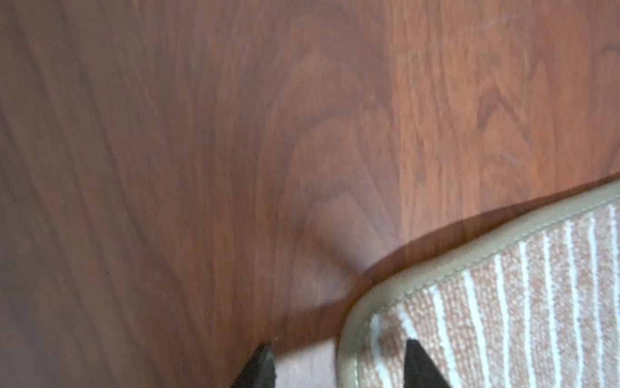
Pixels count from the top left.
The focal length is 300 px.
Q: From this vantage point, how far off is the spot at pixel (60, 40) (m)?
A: About 0.076 meters
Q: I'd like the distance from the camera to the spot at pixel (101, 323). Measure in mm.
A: About 91 millimeters
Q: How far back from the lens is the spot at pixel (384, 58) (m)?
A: About 0.091 meters
